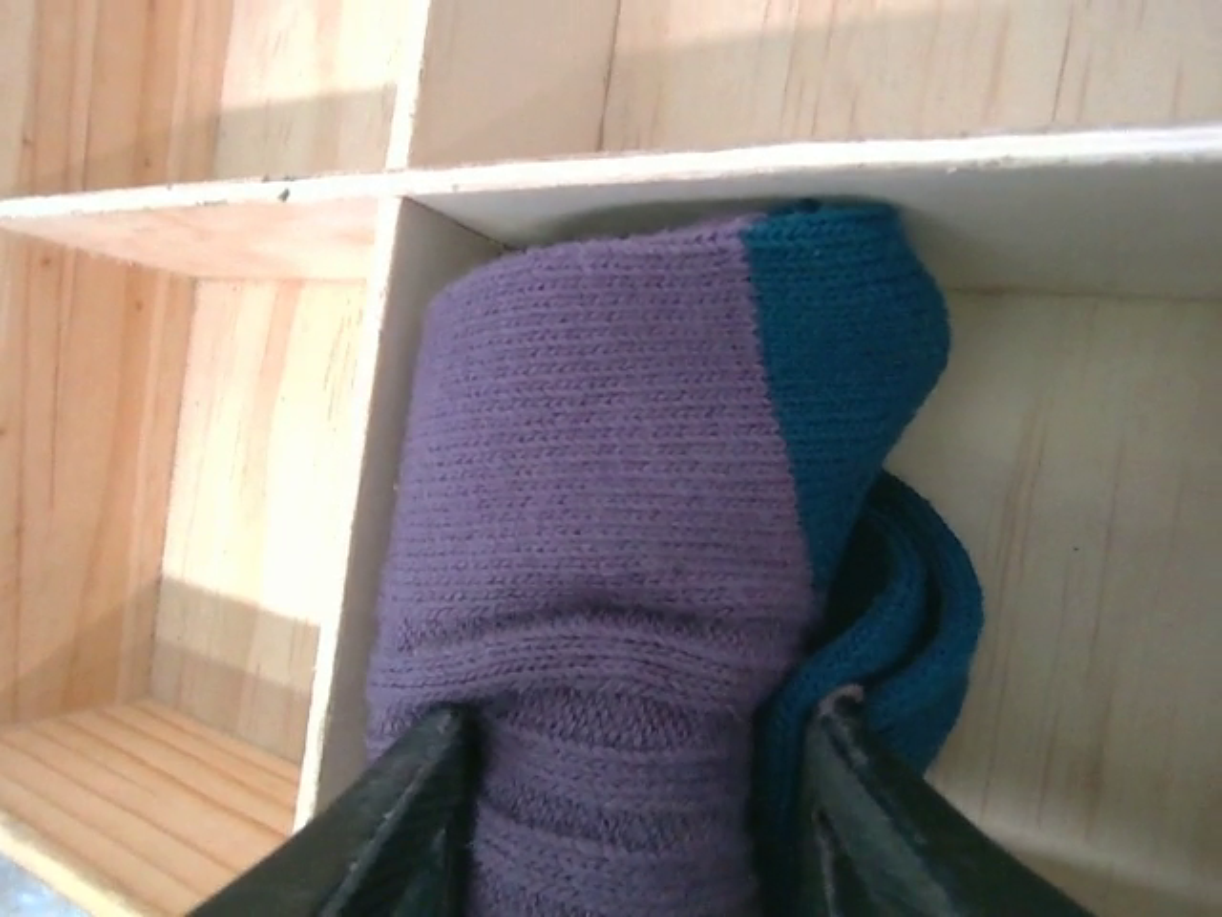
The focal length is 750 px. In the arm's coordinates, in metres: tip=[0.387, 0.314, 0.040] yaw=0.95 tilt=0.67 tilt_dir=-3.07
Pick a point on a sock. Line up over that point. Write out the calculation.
Sock: at (611, 574)
Going straight down, the gripper lands at: (634, 732)
Offset right in the image ≈ 0.010 m, after correcting for the viewing angle (in raw pixels, the point is left of the landing spot)
Offset up in the image ≈ 0.022 m
Image right, in the arm's axes = (cos(yaw), sin(yaw)) = (cos(0.95), sin(0.95)) = (0.582, 0.813)
Image up, in the arm's axes = (-sin(yaw), cos(yaw)) = (-0.813, 0.582)
Move = offset right * image right + offset up * image up = 0.010 * (0.582, 0.813) + 0.022 * (-0.813, 0.582) = (-0.012, 0.021) m
New position = tip + move = (0.387, 0.314) + (-0.012, 0.021) = (0.375, 0.335) m
Distance to move = sqrt((-0.012)^2 + 0.021^2) = 0.024 m
Already lined up (within 0.02 m)? 0.024 >= 0.02, so no
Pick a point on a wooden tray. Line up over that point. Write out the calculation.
Wooden tray: at (268, 230)
Going straight down, the gripper lands at: (634, 732)
Offset right in the image ≈ -0.060 m
Offset up in the image ≈ 0.072 m
Image right, in the arm's axes = (cos(yaw), sin(yaw)) = (cos(0.95), sin(0.95)) = (0.582, 0.813)
Image up, in the arm's axes = (-sin(yaw), cos(yaw)) = (-0.813, 0.582)
Move = offset right * image right + offset up * image up = -0.060 * (0.582, 0.813) + 0.072 * (-0.813, 0.582) = (-0.093, -0.007) m
New position = tip + move = (0.387, 0.314) + (-0.093, -0.007) = (0.294, 0.307) m
Distance to move = sqrt((-0.093)^2 + (-0.007)^2) = 0.093 m
Already lined up (within 0.02 m)? 0.093 >= 0.02, so no
